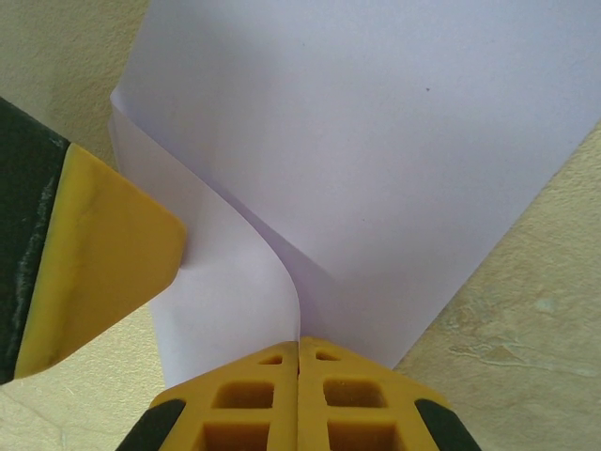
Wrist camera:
Is it the case that point (213, 436) lies farther from the camera than point (296, 111)?
(1) No
(2) Yes
1
Give me the depth of point (260, 100).
(1) 87 mm
(2) 184 mm
(3) 41 mm
(4) 19 mm
1
So how far is point (260, 100) from point (296, 111)?
9 mm
